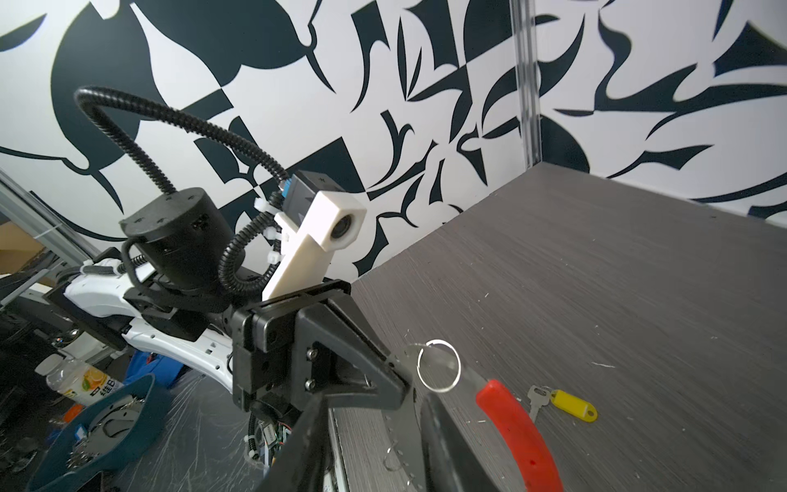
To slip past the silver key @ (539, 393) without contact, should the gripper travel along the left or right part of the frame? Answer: left
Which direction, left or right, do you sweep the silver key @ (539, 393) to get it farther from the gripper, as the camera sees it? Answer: right
